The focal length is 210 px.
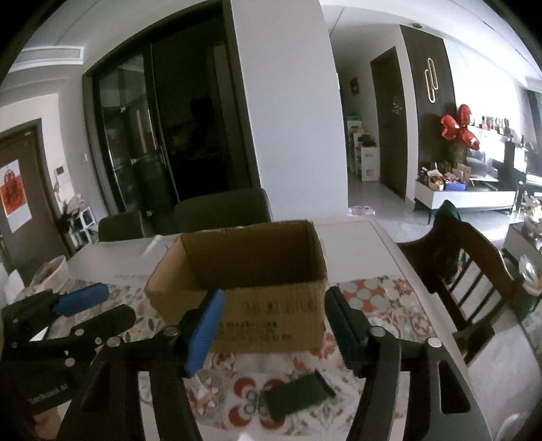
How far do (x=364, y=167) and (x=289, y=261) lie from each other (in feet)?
10.894

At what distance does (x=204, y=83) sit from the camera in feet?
3.938

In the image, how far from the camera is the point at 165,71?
1093mm

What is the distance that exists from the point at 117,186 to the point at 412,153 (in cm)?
319.4

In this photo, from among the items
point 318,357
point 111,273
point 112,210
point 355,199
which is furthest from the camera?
point 355,199

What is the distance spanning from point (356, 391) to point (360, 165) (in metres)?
3.491

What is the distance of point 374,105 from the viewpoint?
264.1 centimetres

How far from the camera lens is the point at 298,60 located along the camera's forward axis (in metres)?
0.963

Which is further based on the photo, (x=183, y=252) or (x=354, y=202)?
(x=354, y=202)

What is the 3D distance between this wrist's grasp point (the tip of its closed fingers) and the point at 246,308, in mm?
110

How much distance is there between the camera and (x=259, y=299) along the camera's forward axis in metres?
0.213

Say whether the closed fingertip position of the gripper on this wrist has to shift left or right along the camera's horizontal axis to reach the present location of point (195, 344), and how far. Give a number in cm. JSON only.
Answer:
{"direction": "left", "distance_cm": 3.3}

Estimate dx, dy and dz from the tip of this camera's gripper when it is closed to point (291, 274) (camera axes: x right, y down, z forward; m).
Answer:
(0.030, 0.039, 0.248)

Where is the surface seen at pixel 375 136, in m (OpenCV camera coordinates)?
(1.678, -1.617, 2.911)

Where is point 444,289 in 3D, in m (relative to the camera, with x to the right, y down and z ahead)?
(0.469, 0.154, 0.417)

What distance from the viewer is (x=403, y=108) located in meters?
1.888

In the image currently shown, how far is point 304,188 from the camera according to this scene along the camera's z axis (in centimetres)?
138.8

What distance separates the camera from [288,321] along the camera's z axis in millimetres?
234

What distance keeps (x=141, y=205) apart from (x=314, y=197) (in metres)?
1.535

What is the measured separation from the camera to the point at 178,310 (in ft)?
0.770

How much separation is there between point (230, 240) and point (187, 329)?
273mm

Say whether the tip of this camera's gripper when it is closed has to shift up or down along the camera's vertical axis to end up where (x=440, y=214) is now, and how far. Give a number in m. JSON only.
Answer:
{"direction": "up", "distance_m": 0.090}

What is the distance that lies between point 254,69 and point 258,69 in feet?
0.084

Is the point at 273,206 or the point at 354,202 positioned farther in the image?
the point at 354,202

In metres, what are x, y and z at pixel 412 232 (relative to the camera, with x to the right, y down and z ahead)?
(1.371, -0.015, 1.759)

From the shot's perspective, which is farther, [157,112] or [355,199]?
[355,199]

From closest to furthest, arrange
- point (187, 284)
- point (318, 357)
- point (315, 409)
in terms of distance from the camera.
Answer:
point (315, 409) < point (318, 357) < point (187, 284)
